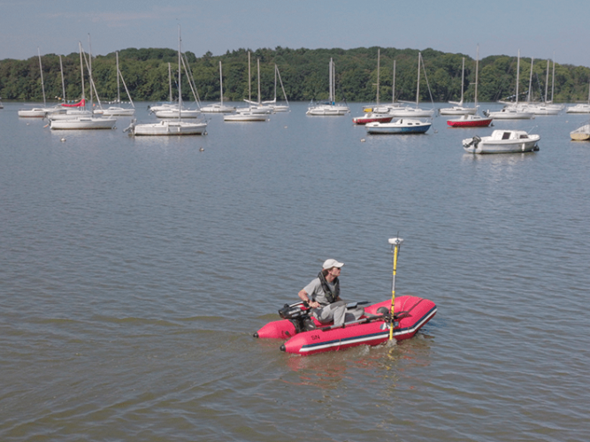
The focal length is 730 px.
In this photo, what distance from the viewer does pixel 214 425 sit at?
11954 mm

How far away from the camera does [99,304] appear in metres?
18.0

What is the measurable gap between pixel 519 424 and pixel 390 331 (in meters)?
3.89

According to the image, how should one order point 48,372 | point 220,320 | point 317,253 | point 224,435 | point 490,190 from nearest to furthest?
point 224,435, point 48,372, point 220,320, point 317,253, point 490,190

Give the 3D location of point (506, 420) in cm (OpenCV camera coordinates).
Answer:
(352, 333, 1232)

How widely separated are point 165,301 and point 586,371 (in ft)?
32.0

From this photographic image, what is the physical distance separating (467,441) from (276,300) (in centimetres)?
783

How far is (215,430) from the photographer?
11814mm

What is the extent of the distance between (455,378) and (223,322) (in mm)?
5486

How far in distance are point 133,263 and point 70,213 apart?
32.6 ft

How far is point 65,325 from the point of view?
16371 millimetres

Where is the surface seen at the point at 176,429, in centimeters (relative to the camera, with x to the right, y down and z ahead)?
(-191, 336, 1178)

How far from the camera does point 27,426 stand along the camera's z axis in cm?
1163

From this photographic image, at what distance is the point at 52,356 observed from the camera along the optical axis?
14.5m

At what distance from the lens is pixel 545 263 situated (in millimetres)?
22770

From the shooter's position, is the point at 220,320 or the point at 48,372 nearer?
the point at 48,372

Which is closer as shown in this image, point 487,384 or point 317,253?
point 487,384

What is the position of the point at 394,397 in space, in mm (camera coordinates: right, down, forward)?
(1781, 3176, 13246)

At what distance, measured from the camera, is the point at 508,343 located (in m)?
15.9

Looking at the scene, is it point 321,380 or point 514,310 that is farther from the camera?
point 514,310

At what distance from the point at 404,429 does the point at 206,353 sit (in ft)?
15.4

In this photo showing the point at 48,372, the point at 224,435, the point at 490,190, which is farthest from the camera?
the point at 490,190

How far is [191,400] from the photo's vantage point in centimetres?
1279
